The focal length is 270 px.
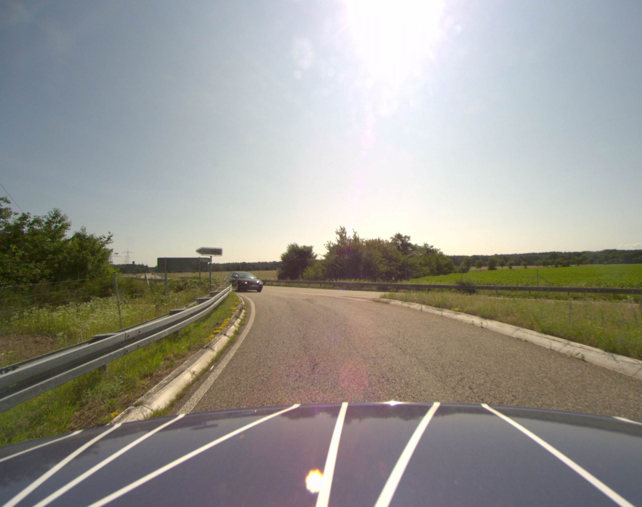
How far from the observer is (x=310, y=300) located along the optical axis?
13.9 meters

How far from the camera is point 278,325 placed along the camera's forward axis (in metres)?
7.73

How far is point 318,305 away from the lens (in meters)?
11.7

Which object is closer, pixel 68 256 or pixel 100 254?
pixel 68 256

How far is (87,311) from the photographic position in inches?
490

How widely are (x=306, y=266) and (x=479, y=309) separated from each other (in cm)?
4105

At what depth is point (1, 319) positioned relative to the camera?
40.2ft

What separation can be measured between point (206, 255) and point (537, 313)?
14.4 metres

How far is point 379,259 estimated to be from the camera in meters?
38.6

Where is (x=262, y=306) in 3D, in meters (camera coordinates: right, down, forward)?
(-2.38, 2.25, 11.64)

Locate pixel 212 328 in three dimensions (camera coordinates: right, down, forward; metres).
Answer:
(-2.59, 1.83, 6.82)

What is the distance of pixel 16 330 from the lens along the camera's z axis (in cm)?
1150

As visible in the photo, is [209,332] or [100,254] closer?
[209,332]

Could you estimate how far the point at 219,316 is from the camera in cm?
833

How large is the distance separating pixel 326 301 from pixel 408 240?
38.2 metres

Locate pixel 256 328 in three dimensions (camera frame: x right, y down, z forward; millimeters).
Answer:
(-1713, 2057, 7580)

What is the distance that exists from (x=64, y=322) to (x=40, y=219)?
7.99 meters

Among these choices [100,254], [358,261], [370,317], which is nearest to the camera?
[370,317]

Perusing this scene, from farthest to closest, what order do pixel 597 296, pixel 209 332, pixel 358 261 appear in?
pixel 358 261 > pixel 597 296 > pixel 209 332

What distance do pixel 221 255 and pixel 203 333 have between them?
29.5 ft

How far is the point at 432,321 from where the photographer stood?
751 cm

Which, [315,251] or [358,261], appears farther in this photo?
[315,251]

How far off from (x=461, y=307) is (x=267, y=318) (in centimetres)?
608
